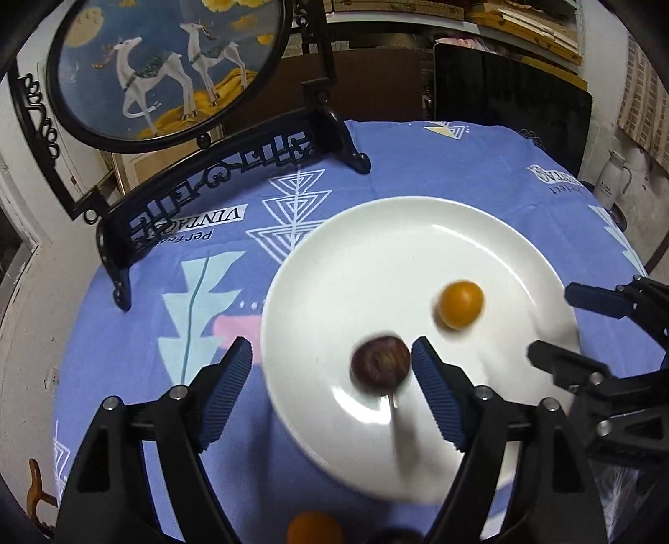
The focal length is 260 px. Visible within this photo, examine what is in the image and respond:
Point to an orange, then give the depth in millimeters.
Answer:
(460, 304), 165 millimeters

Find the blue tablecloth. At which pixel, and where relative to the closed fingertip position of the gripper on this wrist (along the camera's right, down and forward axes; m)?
(126,335), offset (-0.235, 0.034, 0.089)

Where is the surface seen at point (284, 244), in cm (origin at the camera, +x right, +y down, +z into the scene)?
(-4.9, -3.3, 26.9)

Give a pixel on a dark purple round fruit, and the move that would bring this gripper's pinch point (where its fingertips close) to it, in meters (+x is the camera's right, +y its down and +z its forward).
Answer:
[379,367], offset (0.031, 0.023, 0.021)

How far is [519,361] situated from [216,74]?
1.366 ft

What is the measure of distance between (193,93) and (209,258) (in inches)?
7.92

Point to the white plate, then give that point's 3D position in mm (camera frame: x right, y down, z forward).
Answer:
(376, 234), at (43, -38, 237)

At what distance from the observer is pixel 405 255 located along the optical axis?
23.1 cm

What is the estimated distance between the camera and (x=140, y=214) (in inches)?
10.44

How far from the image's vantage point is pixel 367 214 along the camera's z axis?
0.777 feet

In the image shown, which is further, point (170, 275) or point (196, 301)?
point (170, 275)

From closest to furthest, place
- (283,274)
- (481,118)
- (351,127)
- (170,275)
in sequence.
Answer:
(283,274) < (170,275) < (351,127) < (481,118)

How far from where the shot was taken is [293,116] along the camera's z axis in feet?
1.005

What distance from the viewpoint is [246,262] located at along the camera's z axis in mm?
260

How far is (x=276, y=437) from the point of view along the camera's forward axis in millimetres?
154

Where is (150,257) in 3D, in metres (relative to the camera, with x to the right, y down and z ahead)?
(-0.247, -0.024, 0.290)

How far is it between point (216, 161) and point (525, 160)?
499 mm

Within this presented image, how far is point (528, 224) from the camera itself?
24.3 cm

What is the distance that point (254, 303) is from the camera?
226mm

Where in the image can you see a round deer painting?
(167, 63)

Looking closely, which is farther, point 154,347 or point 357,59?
point 357,59

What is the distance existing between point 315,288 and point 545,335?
0.204 metres
